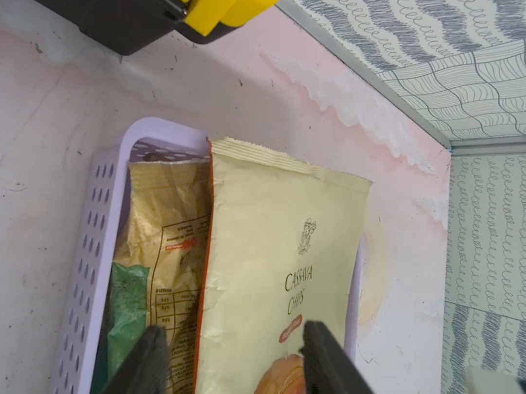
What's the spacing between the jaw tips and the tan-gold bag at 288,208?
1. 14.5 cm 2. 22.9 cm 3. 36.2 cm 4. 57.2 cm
1
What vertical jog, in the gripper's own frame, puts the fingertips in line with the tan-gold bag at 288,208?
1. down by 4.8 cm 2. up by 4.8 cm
1
